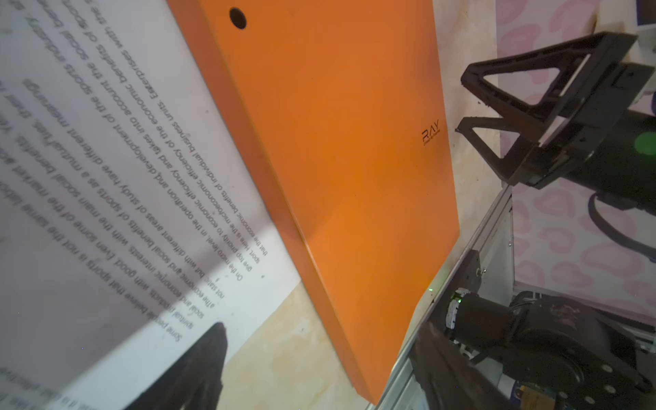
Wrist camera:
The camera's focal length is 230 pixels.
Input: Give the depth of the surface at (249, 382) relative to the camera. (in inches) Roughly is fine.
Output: 6
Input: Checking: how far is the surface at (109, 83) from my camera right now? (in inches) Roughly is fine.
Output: 4
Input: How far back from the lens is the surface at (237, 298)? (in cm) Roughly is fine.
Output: 13
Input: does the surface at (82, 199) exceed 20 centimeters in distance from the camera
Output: nope
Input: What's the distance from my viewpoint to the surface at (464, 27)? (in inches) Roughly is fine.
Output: 11
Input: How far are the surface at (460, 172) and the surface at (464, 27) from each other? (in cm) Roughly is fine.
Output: 16
